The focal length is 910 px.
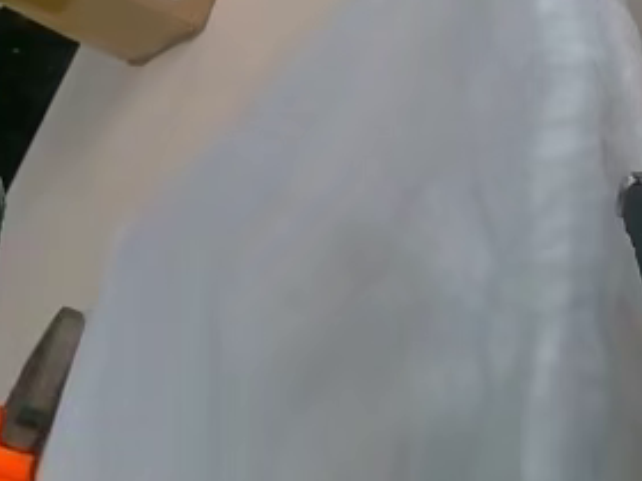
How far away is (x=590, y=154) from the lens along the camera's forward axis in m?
0.121

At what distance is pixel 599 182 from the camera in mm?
118

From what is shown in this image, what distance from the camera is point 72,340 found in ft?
1.045

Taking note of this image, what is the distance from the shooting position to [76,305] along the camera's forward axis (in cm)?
35.3

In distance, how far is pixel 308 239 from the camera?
7.71 inches

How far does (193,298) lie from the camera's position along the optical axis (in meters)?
0.244
